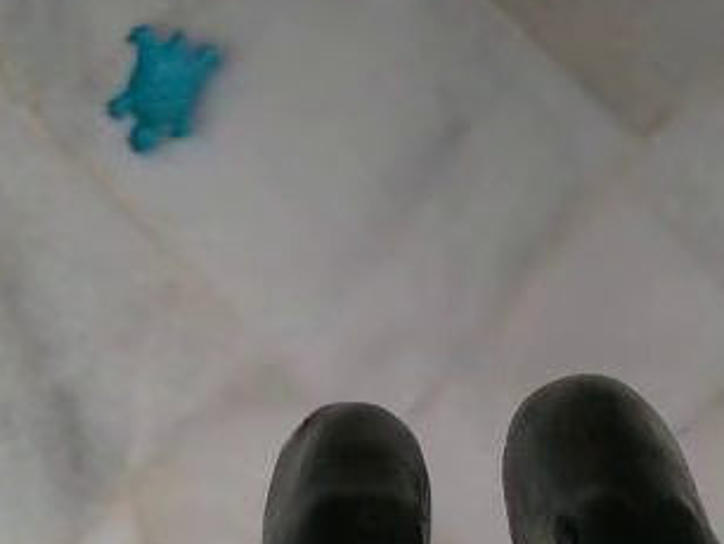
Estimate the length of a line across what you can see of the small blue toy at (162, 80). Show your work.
True size ≈ 8.9 cm
Opposite edges: (135, 148), (181, 34)
Apparent size = √((181 - 135)² + (148 - 34)²) = 123 px
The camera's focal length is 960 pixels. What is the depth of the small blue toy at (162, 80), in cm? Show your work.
Distance = focal length × true size / apparent size = 960 × 8.9 / 123 = 69.5 cm
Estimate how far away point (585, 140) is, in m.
0.670
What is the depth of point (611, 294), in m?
0.663
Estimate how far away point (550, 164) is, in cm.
67.2
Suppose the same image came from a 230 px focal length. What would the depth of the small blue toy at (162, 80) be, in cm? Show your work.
Distance = focal length × true size / apparent size = 230 × 8.9 / 123 = 16.6 cm
